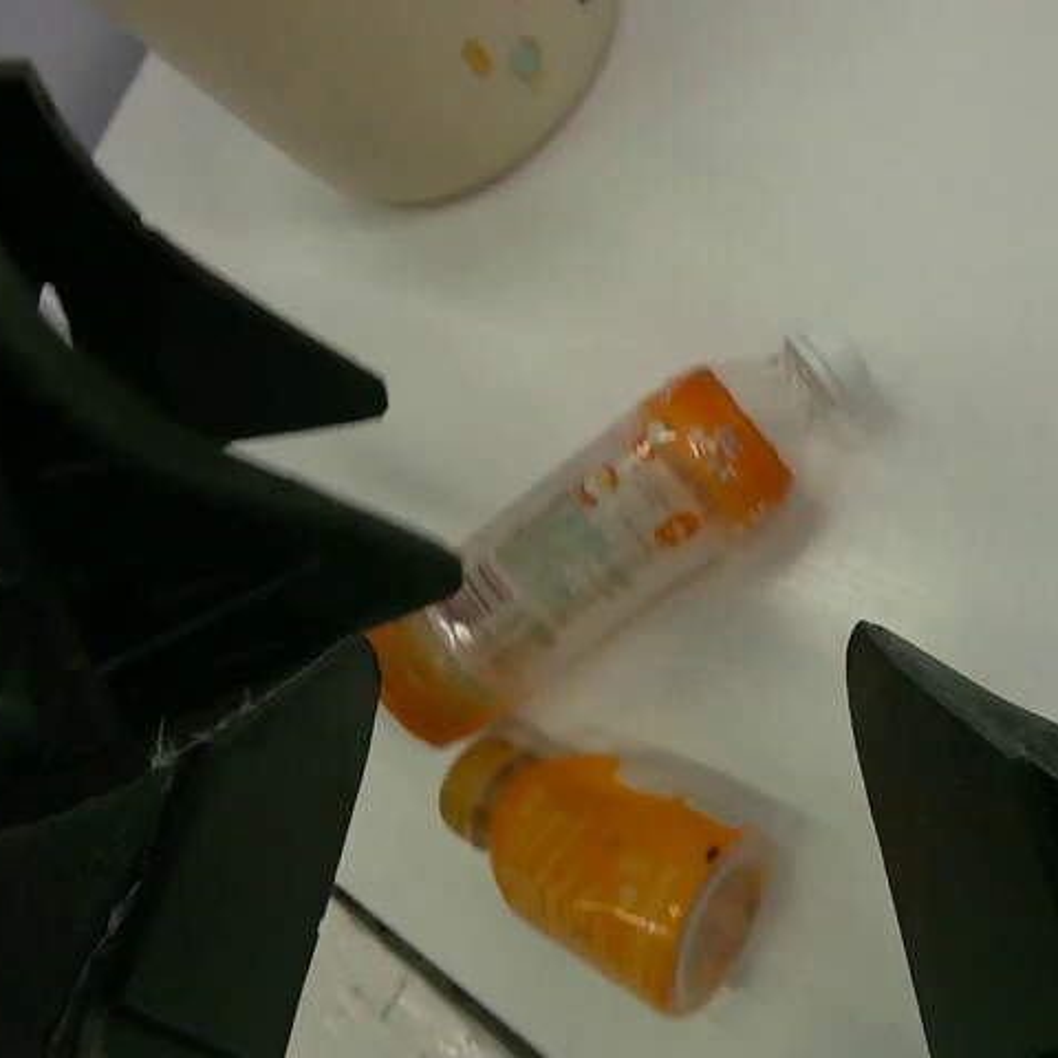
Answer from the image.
The orange bottle @ column 649, row 887 is roughly 5.3 cm across.
The actual length of the orange bottle @ column 649, row 887 is close to 12.2 cm.
